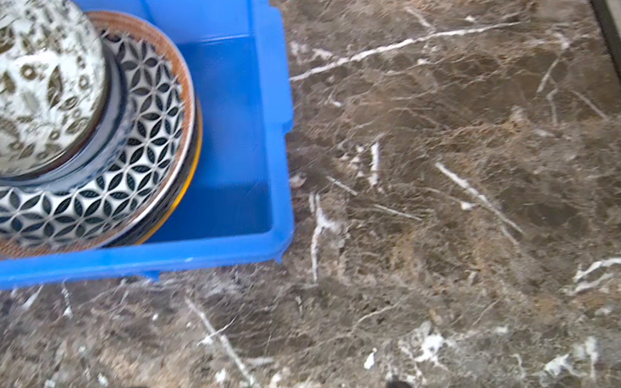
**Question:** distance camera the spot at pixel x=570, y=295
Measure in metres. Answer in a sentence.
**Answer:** From the lens, the spot at pixel x=570, y=295 is about 0.300 m away.

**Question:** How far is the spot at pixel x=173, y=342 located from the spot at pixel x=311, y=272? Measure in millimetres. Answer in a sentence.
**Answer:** The 3D distance between the spot at pixel x=173, y=342 and the spot at pixel x=311, y=272 comes to 121 mm.

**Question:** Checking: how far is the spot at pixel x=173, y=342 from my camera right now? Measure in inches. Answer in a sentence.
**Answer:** The range from the camera to the spot at pixel x=173, y=342 is 10.5 in.

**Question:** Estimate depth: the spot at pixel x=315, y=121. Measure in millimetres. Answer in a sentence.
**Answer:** From the lens, the spot at pixel x=315, y=121 is about 337 mm away.

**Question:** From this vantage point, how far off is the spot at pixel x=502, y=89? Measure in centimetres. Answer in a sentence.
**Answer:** Along the camera's viewing axis, the spot at pixel x=502, y=89 is 35.8 cm out.

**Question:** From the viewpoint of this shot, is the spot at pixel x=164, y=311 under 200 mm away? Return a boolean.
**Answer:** false

